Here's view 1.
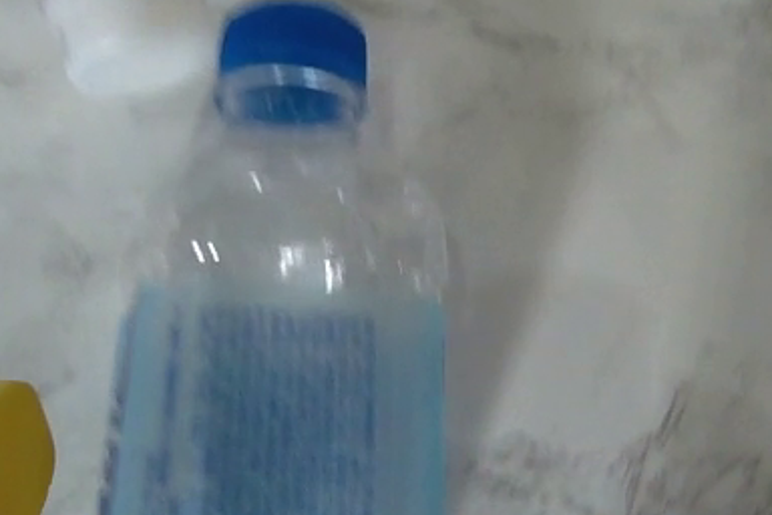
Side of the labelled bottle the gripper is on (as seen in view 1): right
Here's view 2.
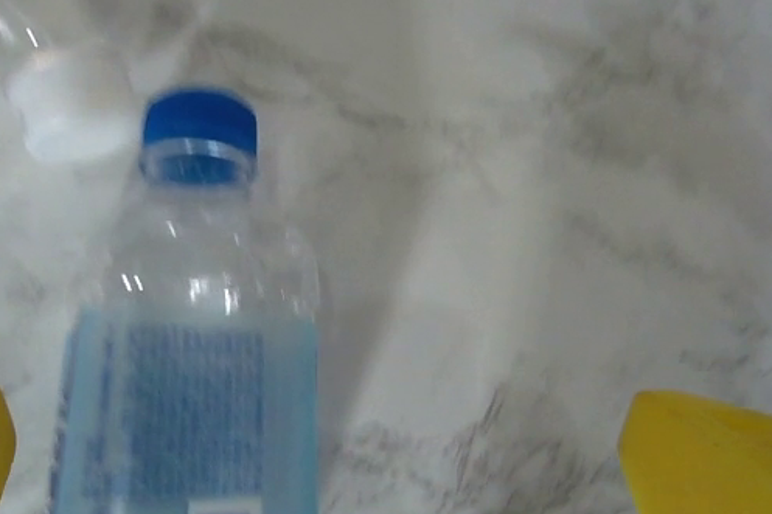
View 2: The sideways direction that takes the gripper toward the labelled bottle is left.
